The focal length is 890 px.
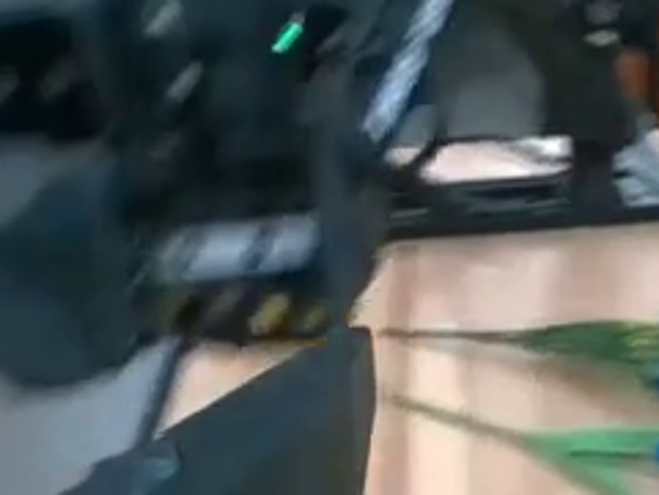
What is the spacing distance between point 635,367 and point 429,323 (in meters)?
0.182

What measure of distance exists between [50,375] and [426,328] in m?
0.529

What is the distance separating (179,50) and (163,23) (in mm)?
11

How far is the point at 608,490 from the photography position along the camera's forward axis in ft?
1.871

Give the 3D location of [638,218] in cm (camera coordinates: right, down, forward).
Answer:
(29.8, -2.7, 82.1)

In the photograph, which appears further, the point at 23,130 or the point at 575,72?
the point at 575,72

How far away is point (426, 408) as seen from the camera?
67.0cm

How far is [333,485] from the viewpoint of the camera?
9.0 cm

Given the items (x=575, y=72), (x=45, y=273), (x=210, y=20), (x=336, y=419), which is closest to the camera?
(x=336, y=419)

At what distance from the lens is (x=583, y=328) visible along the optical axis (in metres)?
0.671

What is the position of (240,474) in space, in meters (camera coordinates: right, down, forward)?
(-0.006, 0.017, 0.070)

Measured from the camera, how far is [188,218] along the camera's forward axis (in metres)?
0.265

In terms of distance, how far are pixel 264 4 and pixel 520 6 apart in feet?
0.830

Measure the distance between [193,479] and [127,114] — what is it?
0.227 meters

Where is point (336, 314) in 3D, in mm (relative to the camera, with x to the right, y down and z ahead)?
(3, 18, 249)

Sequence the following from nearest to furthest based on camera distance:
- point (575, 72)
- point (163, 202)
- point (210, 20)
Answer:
point (163, 202)
point (210, 20)
point (575, 72)

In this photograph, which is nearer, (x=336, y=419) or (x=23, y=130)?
(x=336, y=419)

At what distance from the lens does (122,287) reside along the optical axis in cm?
25.1

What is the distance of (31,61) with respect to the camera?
0.285 meters

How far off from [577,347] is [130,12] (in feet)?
1.583

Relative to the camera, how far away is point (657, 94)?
2.176m

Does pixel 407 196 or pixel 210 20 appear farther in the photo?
pixel 407 196

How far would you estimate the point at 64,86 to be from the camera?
11.16 inches
